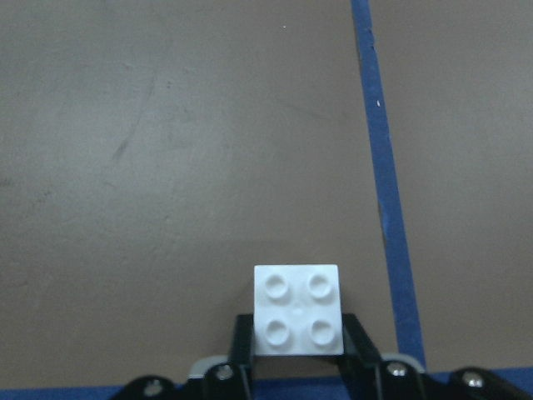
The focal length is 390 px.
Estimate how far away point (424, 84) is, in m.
0.196
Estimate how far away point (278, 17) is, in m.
0.213
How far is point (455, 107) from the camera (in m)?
0.191
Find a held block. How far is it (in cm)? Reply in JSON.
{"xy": [299, 311], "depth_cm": 14.3}
